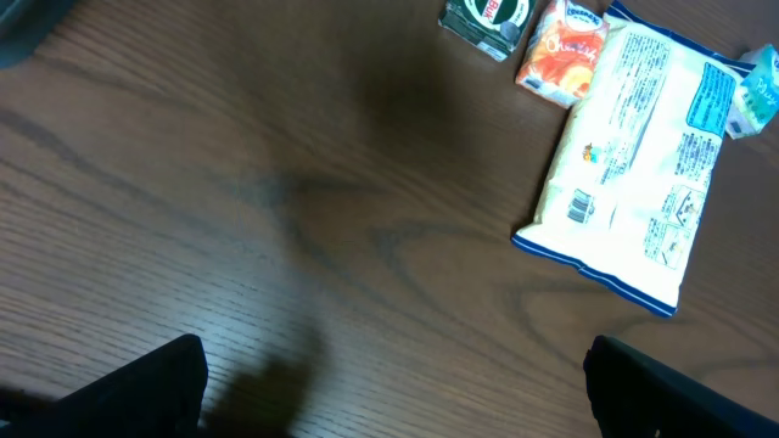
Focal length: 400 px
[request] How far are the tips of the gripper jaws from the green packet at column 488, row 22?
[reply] Looks like 275 mm.
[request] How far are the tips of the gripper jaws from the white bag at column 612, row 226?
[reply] Looks like 260 mm.
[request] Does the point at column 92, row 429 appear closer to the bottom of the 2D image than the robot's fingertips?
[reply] Yes.
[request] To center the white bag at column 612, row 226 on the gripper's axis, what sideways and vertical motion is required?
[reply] You'd move 165 mm right and 62 mm down.
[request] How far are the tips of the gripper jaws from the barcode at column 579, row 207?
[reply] Looks like 249 mm.
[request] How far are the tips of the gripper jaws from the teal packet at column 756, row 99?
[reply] Looks like 430 mm.
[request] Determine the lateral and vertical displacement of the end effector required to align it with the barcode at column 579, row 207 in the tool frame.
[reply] It's 141 mm right and 49 mm down.
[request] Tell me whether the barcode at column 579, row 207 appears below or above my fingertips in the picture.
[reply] The barcode at column 579, row 207 appears above the fingertips in the picture.
